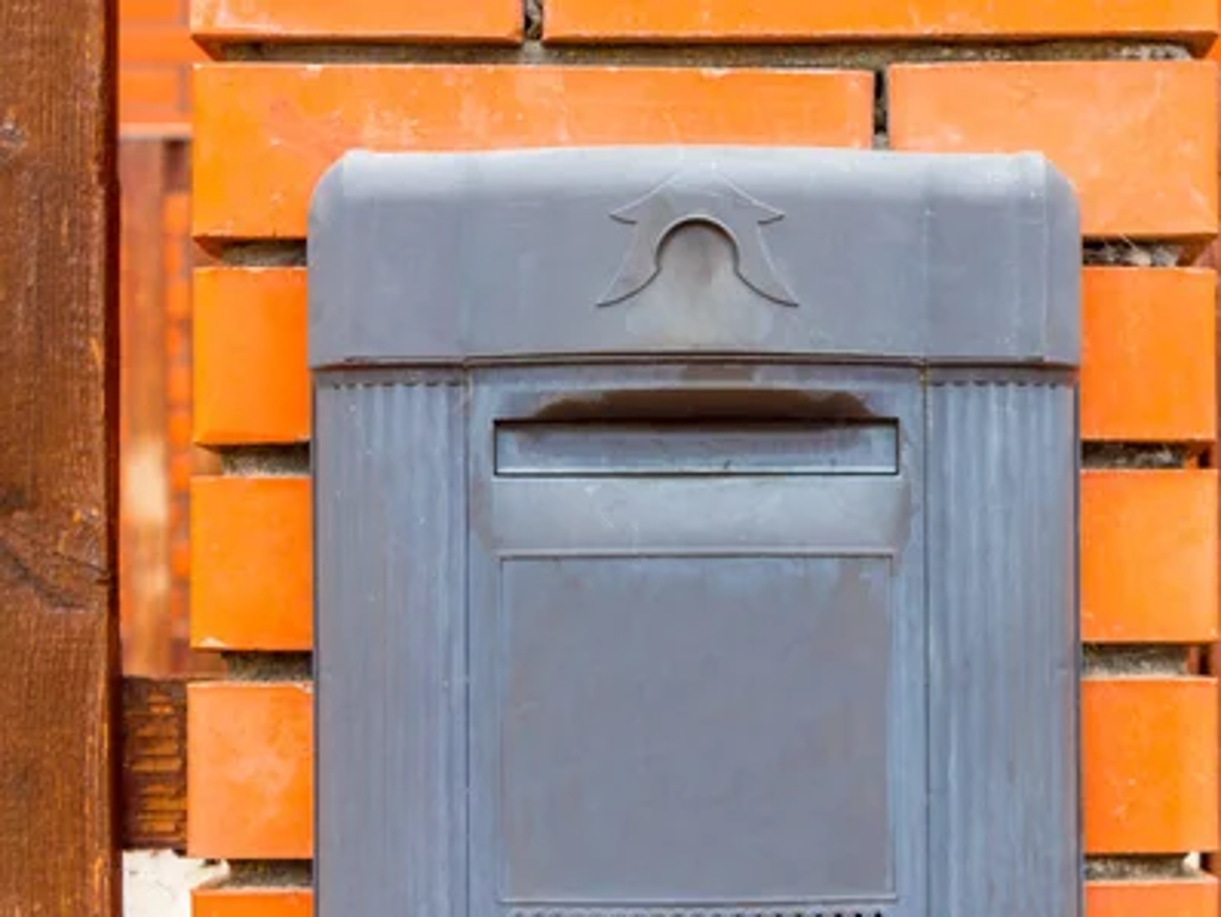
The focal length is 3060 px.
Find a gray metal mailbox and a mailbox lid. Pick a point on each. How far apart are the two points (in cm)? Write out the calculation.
Gray metal mailbox: at (697, 667), depth ≈ 109.1 cm
Mailbox lid: at (691, 259), depth ≈ 109.6 cm
Offset in the image plane ≈ 14.6 cm
Depth offset = 109.6 - 109.1 = 0.5 cm
Total distance = √(offset in the image plane² + depth offset²) = √(14.6² + 0.5²) = 14.6 cm
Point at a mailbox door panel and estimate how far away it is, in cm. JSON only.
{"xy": [697, 676], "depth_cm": 109.1}
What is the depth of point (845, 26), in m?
1.176
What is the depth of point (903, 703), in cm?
109.9
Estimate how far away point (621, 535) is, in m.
1.091
